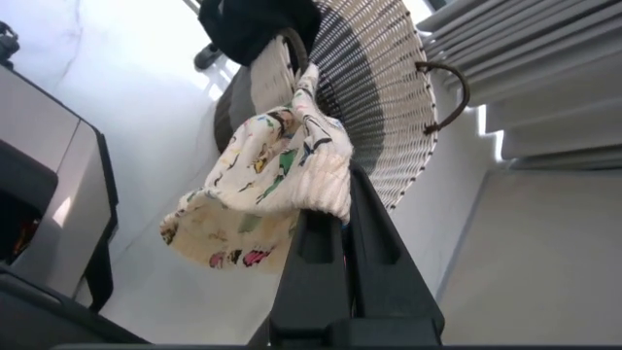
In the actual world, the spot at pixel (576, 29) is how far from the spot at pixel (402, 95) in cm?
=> 71.8 centimeters
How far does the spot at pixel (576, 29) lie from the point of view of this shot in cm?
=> 95.5 centimeters
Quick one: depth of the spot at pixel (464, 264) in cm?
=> 127.8 centimeters
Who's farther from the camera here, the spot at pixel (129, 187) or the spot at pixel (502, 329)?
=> The spot at pixel (502, 329)
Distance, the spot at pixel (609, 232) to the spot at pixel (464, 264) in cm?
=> 47.7 centimeters
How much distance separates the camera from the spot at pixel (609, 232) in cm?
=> 103.4 centimeters
